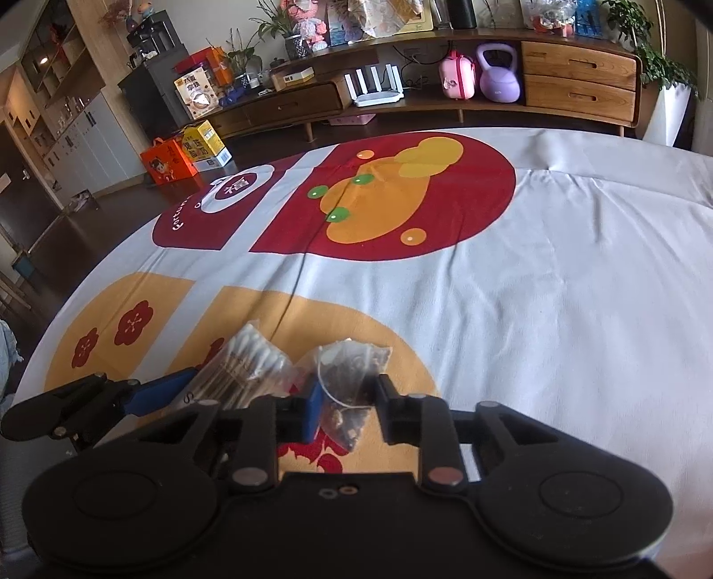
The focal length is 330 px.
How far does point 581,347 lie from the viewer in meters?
0.144

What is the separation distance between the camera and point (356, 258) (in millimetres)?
233

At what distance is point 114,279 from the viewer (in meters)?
0.343

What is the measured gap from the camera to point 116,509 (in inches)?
1.62

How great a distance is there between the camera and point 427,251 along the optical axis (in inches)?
8.60

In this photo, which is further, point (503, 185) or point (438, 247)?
point (503, 185)

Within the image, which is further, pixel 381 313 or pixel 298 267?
pixel 298 267

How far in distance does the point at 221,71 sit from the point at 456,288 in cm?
216.0

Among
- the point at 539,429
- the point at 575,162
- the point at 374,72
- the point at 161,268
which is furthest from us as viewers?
the point at 374,72

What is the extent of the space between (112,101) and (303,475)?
2.924m

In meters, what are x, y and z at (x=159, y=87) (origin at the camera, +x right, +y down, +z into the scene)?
(-1.188, -1.346, 1.490)

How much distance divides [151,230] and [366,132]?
1347mm

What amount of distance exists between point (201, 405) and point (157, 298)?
0.780ft

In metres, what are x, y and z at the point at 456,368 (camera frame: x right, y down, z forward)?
(0.054, 0.033, 0.161)

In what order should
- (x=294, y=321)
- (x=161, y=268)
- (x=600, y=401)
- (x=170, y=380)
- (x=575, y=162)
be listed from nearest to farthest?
(x=600, y=401) < (x=170, y=380) < (x=294, y=321) < (x=575, y=162) < (x=161, y=268)

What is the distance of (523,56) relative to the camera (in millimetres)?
853

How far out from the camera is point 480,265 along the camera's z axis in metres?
0.198

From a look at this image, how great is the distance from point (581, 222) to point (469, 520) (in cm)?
22.9

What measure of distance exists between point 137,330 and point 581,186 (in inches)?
16.14

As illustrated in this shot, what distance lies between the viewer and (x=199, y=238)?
1.063 ft

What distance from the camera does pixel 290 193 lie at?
12.70 inches

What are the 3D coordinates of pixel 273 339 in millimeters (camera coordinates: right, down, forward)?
(-49, 23, 207)

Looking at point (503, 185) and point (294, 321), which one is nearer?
point (294, 321)
